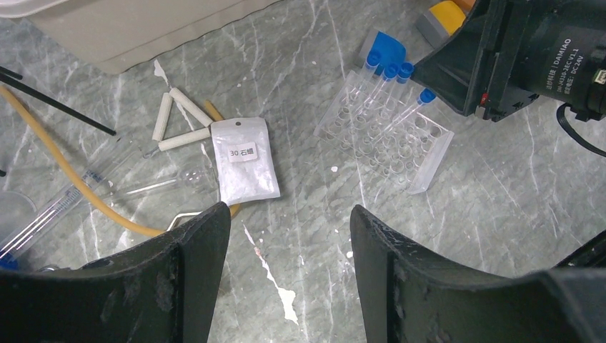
As pictured, is the white triangle at pixel (x=181, y=121) to the left or the right of the gripper fingers?
left
Tell me whether the tan rubber tube at pixel (x=78, y=183) is left or right of the white triangle at pixel (x=181, y=121) in the image.
left
Please determine whether the white packet at pixel (x=244, y=161) exceeds 270 millimeters in straight-line distance from the gripper's fingertips.
No.
Should the blue-capped tubes at pixel (x=390, y=71) be moved right in order to line up with the stationary gripper?
No.
To get the blue-capped tubes at pixel (x=390, y=71) onto the white packet at pixel (x=244, y=161), is the required image direction down or up?
down
Within the camera frame, is the tan rubber tube at pixel (x=78, y=183) situated up or down from the white triangle at pixel (x=181, y=121)?
down
